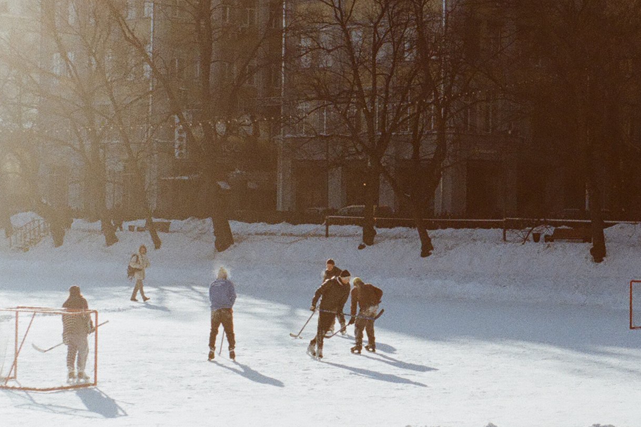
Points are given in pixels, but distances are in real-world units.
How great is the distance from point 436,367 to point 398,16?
2741 cm

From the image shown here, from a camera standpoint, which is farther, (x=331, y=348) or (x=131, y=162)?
(x=131, y=162)

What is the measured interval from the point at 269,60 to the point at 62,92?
22.3m

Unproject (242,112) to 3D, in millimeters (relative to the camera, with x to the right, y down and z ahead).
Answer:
(-3485, -4522, 56767)

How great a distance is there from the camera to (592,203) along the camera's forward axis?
40.2m

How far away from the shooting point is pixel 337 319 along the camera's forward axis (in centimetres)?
2983

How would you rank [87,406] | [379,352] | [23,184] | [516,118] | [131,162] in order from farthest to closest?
[23,184], [131,162], [516,118], [379,352], [87,406]

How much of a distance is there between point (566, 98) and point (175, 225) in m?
20.7

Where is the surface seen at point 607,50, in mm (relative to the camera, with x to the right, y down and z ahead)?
(9037, -5156, 39387)

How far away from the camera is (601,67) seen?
40172mm

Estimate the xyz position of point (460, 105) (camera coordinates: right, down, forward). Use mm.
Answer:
(5350, -4137, 48116)

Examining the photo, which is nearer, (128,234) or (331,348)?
(331,348)

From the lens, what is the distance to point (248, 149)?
73410mm

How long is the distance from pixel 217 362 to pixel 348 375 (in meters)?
2.85

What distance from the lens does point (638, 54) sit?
38.0 metres

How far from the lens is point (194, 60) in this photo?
5800cm

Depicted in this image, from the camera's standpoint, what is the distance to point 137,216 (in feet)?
212

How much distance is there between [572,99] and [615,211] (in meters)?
8.37

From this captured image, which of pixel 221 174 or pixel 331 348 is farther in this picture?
pixel 221 174

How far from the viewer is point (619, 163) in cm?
5460

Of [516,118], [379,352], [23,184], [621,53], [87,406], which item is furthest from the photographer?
[23,184]

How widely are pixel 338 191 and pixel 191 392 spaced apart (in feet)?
163

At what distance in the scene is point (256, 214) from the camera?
184 feet
